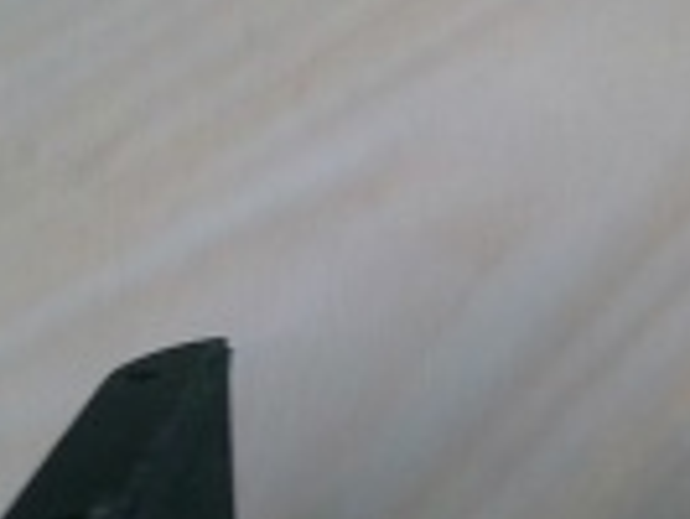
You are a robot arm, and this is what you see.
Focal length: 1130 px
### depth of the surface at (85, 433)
8 cm

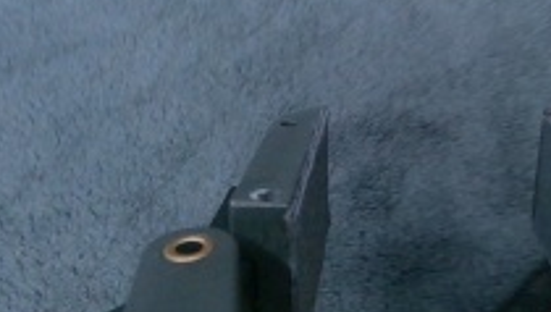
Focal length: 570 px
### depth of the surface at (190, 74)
16 cm

